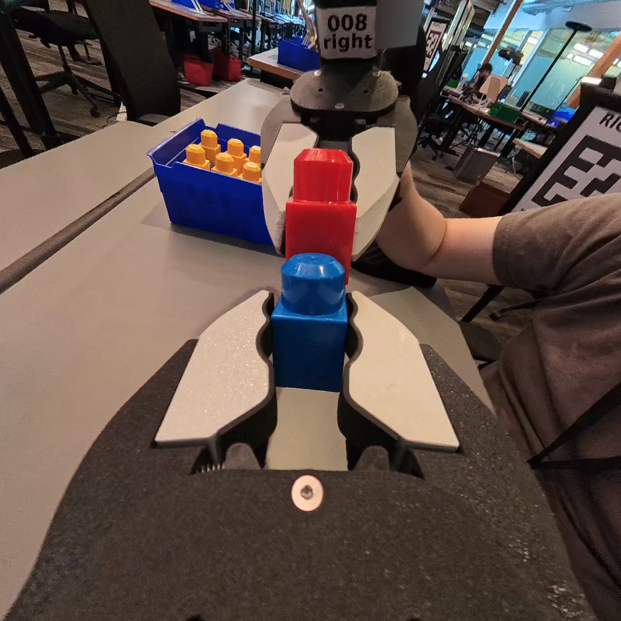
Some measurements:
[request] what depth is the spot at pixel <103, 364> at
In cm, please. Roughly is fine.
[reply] It's roughly 25 cm from the lens.
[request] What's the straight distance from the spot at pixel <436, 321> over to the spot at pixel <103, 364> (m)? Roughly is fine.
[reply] approx 0.44 m
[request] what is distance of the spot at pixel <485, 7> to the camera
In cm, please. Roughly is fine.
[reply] 478 cm, roughly.
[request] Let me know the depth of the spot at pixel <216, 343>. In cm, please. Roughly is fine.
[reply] The camera is 9 cm from the spot at pixel <216, 343>.
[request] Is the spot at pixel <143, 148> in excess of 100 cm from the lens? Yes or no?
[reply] no
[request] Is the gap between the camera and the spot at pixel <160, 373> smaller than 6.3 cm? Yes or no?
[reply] no
